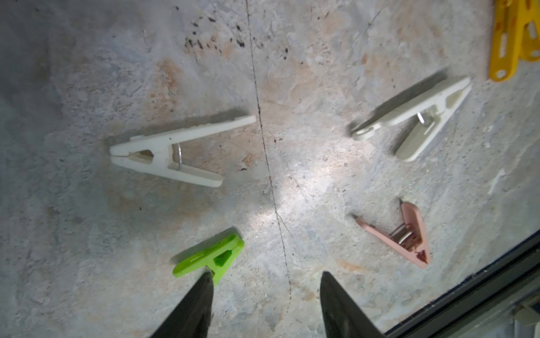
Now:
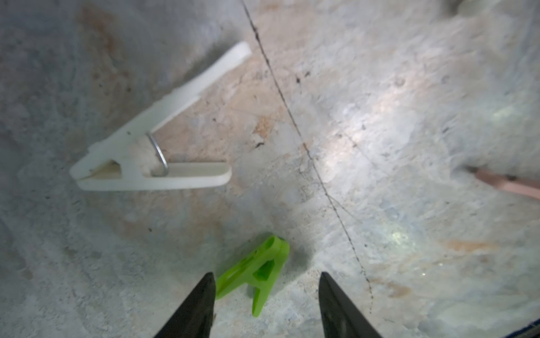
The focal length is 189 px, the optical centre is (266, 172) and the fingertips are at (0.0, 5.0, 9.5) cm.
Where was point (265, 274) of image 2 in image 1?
[221, 261]
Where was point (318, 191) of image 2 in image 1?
[271, 209]
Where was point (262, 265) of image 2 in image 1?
[222, 253]
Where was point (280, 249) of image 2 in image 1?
[237, 244]
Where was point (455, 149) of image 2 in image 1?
[348, 203]
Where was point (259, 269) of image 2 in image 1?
[219, 256]
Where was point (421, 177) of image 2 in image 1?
[329, 215]
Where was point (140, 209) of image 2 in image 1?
[140, 190]
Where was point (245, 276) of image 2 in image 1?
[206, 261]
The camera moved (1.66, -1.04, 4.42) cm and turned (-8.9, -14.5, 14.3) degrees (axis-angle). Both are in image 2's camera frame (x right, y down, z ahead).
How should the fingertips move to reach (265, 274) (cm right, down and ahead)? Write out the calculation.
Match in image 1: (221, 261)
Lens distortion: small
Without the rotation = (221, 261) rotated by (8.9, 14.5, -14.3) degrees = (288, 228)
Parallax in y = 228 − 274 = -46 px
Pixels from centre = 228 − 172 = 56 px
Depth = (focal length × move down − pixels from centre × move ahead) / parallax = (189 × (-1.04) − 56 × 4.42) / (-46) = (-196.56 − 247.52) / (-46) = -444.08 / (-46) = 9.7 cm
Right of the camera ≈ -0.1 cm
Down from the camera ≈ 4.8 cm
From the fingertips = (right, down, depth) − fingertips = (-0.1, 4.8, 9.7) − (0.0, 5.0, 9.5) = (-0.1, -0.2, 0.2) cm
Between the fingers? yes
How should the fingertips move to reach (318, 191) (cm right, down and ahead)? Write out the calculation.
Match in image 1: (271, 209)
Lens distortion: small, but non-square pixels can throw off triangulation
Estimated depth ≈ 8.9 cm
Right of the camera = (x − centre x) × depth / focal length = (318 − 266) × 8.9 / 189 = 2.4 cm
Down from the camera = (y − centre y) × depth / focal length = (191 − 172) × 8.9 / 189 = 0.9 cm
From the fingertips = (right, down, depth) − fingertips = (2.4, 0.9, 8.9) − (0.0, 5.0, 9.5) = (2.4, -4.1, -0.6) cm
Between the fingers? no
